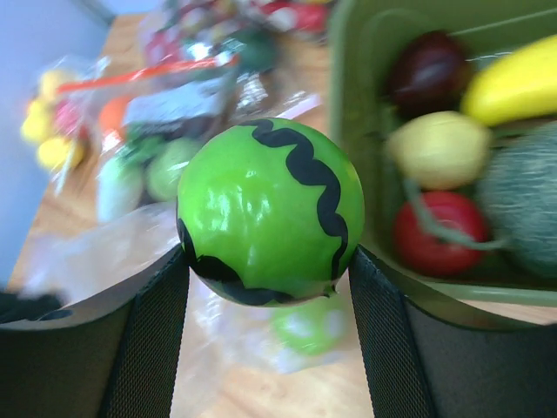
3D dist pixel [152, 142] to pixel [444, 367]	0.424 m.
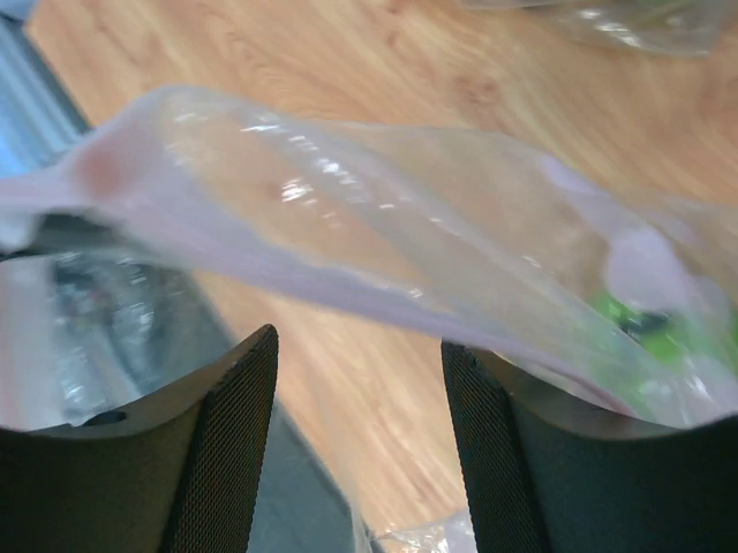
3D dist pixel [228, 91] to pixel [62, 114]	0.218 m.
